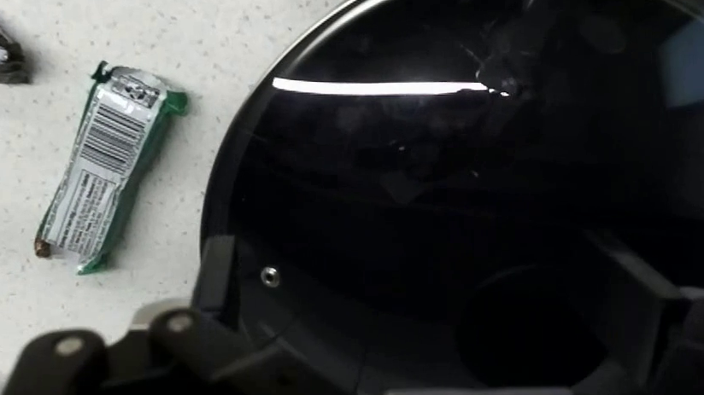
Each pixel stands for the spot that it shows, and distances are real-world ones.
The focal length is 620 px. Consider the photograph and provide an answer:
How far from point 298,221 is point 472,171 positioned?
0.081 metres

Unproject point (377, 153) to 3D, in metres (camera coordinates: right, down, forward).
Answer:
(0.011, -0.019, 0.280)

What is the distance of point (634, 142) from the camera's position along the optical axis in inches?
11.09

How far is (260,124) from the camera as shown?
27.6 cm

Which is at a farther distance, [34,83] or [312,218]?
[34,83]

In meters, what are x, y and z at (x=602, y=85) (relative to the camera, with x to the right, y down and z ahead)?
(0.104, -0.047, 0.273)

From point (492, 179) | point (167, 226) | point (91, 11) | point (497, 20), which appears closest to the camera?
point (497, 20)

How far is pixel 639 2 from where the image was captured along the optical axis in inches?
10.15

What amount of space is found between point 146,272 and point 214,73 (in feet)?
0.426

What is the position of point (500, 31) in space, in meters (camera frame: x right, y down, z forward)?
(0.061, -0.069, 0.265)

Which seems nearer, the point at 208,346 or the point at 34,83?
the point at 208,346

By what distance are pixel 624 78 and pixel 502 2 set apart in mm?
61

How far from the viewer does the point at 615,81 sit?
0.272 meters

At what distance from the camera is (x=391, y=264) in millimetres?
296

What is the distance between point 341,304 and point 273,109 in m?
0.099

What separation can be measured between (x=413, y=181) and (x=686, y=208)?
12.0 cm

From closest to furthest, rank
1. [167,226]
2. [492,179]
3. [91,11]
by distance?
1. [492,179]
2. [91,11]
3. [167,226]

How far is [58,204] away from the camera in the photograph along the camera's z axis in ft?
1.062

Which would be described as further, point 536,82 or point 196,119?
point 196,119

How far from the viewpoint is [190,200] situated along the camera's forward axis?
0.351m

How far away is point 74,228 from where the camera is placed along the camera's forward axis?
0.329 metres

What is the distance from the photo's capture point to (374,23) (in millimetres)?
263
